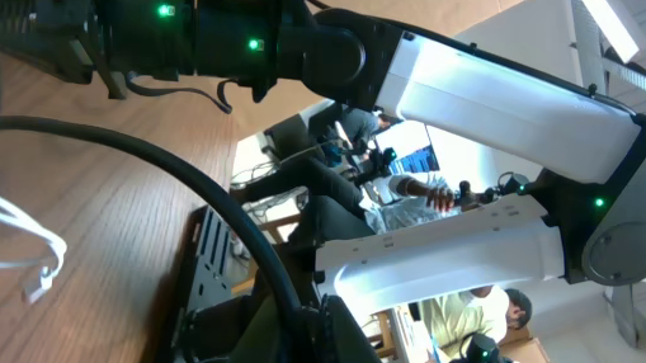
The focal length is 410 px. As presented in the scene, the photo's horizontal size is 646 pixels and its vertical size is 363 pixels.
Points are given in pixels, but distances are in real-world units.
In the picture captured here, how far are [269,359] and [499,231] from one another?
0.292 metres

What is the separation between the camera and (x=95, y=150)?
1.362 ft

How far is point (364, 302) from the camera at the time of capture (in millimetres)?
340

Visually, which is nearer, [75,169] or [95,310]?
[95,310]

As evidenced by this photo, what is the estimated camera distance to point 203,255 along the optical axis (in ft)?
1.607

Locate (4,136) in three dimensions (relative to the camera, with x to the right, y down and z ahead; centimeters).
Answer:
(-25.5, -3.6, 31.6)

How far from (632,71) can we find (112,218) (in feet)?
12.014

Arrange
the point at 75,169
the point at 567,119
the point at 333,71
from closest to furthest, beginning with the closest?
the point at 333,71, the point at 567,119, the point at 75,169

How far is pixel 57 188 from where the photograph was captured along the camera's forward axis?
1.141 feet

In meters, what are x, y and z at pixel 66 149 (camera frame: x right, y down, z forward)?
(-0.242, -0.030, 0.375)

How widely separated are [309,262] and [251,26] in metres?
0.204

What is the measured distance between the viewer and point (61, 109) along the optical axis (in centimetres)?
38.9

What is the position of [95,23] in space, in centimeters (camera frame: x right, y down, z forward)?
(-13.4, -9.3, 23.4)

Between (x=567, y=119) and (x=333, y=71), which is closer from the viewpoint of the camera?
(x=333, y=71)

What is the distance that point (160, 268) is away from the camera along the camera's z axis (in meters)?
0.442

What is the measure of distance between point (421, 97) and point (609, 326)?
5.013m

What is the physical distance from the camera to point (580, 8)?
3.095m

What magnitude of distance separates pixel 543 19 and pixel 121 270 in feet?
12.190

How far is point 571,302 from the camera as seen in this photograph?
14.308 feet

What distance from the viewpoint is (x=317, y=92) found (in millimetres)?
256

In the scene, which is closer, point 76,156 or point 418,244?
point 418,244

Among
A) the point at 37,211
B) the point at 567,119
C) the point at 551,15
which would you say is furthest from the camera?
the point at 551,15

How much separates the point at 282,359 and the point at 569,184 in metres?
0.311
